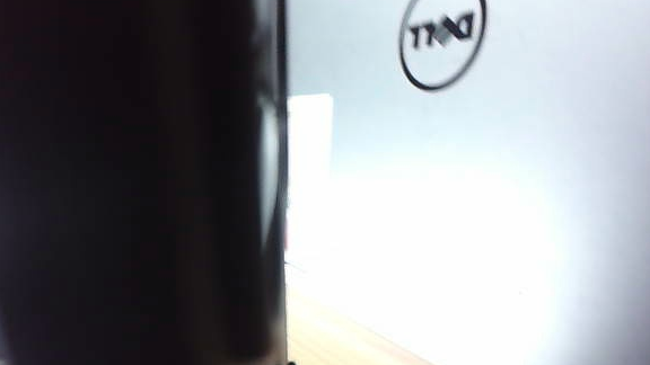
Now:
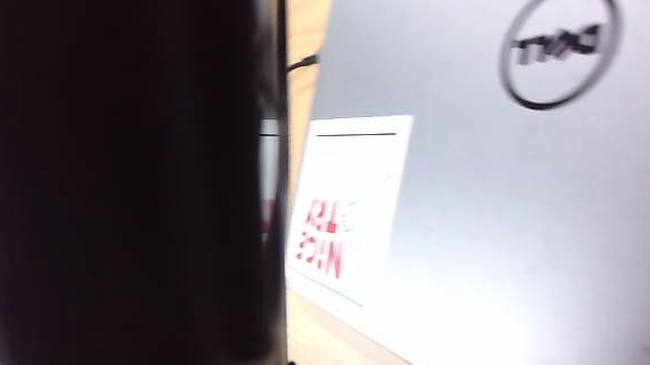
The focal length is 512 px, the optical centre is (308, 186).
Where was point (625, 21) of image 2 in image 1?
[490, 11]
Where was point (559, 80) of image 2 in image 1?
[443, 64]
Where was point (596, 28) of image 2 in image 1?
[470, 16]
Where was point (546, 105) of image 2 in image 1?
[434, 87]
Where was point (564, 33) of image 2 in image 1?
[446, 19]
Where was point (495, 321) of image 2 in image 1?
[410, 277]
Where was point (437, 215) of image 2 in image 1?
[360, 188]
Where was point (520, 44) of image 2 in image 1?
[413, 29]
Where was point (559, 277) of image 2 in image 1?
[453, 237]
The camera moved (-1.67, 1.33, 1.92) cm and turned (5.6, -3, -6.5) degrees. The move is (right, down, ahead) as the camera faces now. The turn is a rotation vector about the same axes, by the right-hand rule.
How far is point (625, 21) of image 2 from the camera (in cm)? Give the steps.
In image 1: (490, 11)
Lens distortion: small
Without the rotation = (490, 11) rotated by (-5.6, 3, 6.5) degrees = (531, 85)
Shift in x = 531 - 625 = -94 px
Pixels from centre = 531 - 308 = 223 px
Depth = (focal length * move right - pixels from centre * move ahead) / shift = (512 * (-1.67) - 223 * 1.92) / (-94) = (-855.04 - 428.16) / (-94) = -1283.2 / (-94) = 13.7 cm
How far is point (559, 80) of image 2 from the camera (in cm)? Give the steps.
In image 1: (443, 64)
Lens distortion: small
Without the rotation = (443, 64) rotated by (-5.6, 3, 6.5) degrees = (480, 132)
Shift in x = 480 - 559 = -79 px
Pixels from centre = 480 - 308 = 172 px
Depth = (focal length * move right - pixels from centre * move ahead) / shift = (512 * (-1.67) - 172 * 1.92) / (-79) = (-855.04 - 330.24) / (-79) = -1185.28 / (-79) = 15.0 cm
